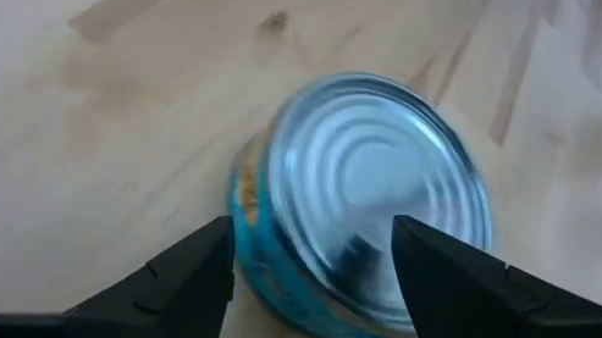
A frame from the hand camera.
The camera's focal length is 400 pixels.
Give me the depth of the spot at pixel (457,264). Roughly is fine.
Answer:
Approximately 8cm.
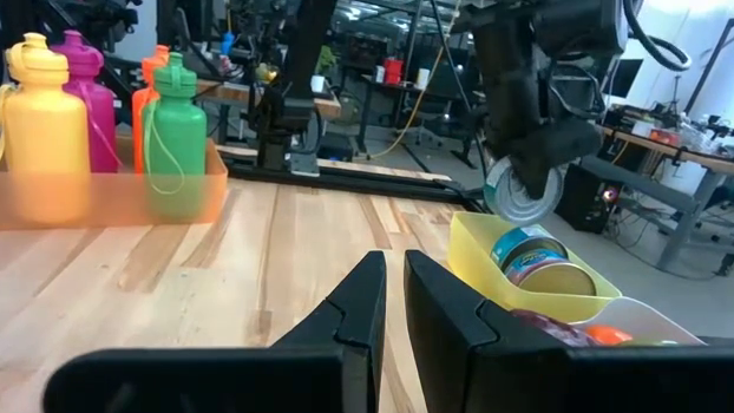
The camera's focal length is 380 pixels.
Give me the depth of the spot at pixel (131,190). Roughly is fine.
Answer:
Approximately 44cm.
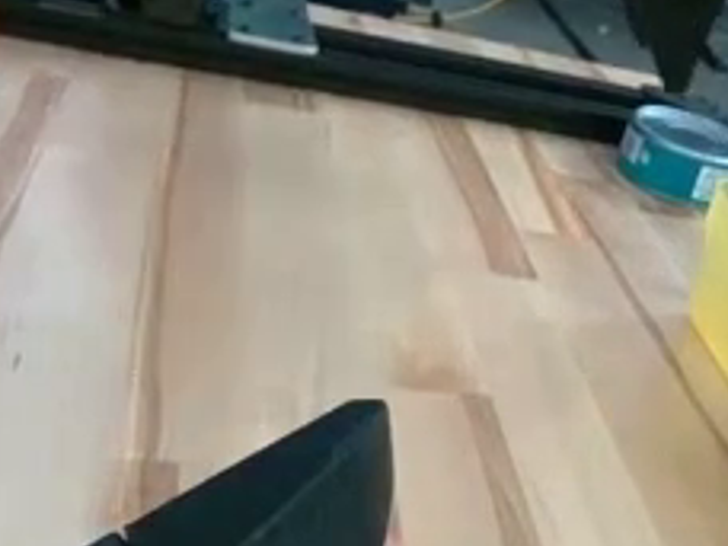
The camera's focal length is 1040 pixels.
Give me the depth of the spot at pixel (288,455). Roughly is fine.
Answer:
Approximately 9cm.
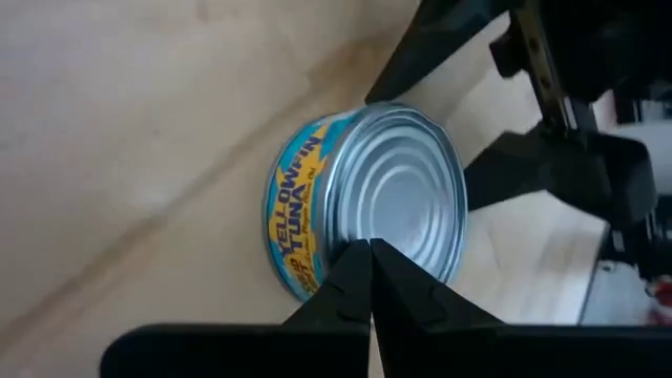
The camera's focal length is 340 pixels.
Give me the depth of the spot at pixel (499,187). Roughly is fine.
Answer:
Approximately 16cm.
